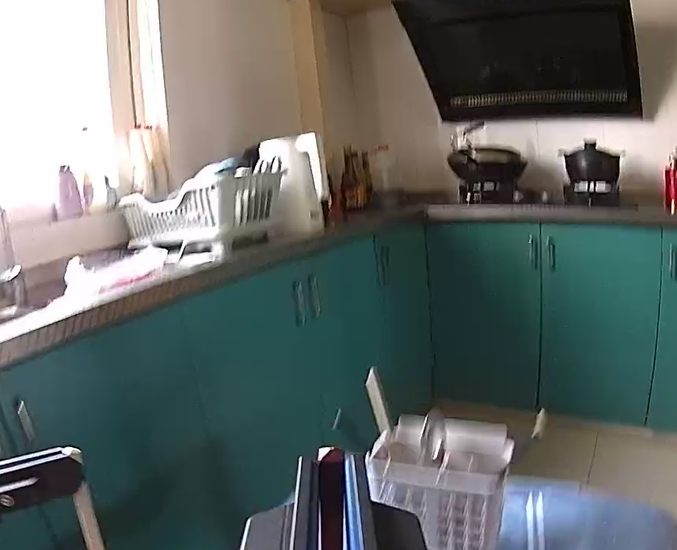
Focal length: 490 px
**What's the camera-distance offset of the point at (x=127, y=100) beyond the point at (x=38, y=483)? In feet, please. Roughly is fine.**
Roughly 4 feet

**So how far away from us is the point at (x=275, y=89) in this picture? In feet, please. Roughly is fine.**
Roughly 6 feet

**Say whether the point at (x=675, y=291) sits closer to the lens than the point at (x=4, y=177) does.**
Nope

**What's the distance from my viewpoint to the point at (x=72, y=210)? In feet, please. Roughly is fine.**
Roughly 4 feet

